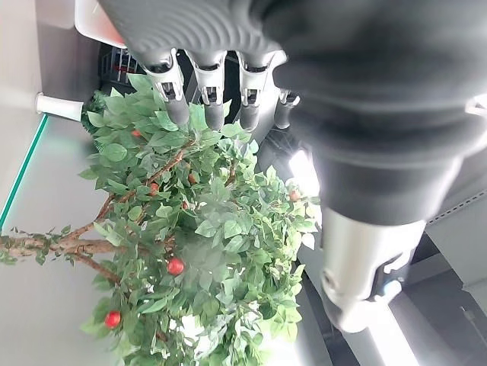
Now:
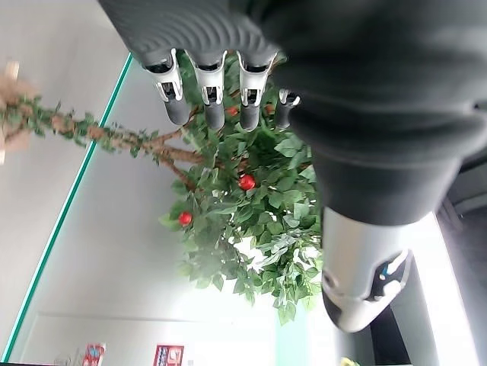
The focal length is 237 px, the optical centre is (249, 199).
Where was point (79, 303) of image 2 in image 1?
out of view
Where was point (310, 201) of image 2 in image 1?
[239, 271]
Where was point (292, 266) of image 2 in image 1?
[238, 338]
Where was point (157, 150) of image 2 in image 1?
[69, 249]
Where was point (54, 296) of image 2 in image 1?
out of view
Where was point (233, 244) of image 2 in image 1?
[175, 328]
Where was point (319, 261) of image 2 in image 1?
[262, 324]
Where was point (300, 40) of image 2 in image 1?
on the gripper
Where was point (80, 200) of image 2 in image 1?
out of view
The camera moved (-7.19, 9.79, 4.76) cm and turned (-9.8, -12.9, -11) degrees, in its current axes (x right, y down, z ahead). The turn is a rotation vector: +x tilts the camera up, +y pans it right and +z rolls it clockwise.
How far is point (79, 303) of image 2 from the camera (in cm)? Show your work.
Same point in image 1: out of view, so can't triangulate
Estimated depth ≈ 110.6 cm
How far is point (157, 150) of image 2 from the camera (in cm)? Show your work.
Same point in image 1: (69, 249)
Lens distortion: small
Corrected for the turn = (69, 249) rotated by (9.8, 12.9, 11) degrees = (141, 179)
Parallax in y = 179 - 150 = 29 px
Pixels from centre = 179 - 199 = -20 px
Depth = (focal length · move down - pixels from centre · move ahead) / parallax = (237 · 9.79 - (-20) · 4.76) / 29 = (2320.23 - (-95.2)) / 29 = 2415.43 / 29 = 83.3 cm
